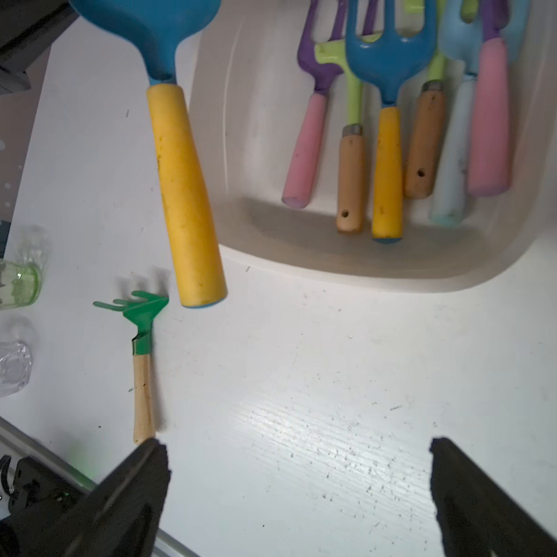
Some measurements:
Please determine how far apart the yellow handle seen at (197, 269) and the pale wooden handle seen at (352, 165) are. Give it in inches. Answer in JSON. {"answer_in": 7.2}
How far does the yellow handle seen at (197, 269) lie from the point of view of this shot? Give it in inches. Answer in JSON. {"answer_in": 5.6}
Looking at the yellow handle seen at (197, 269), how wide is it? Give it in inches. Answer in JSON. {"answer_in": 0.8}
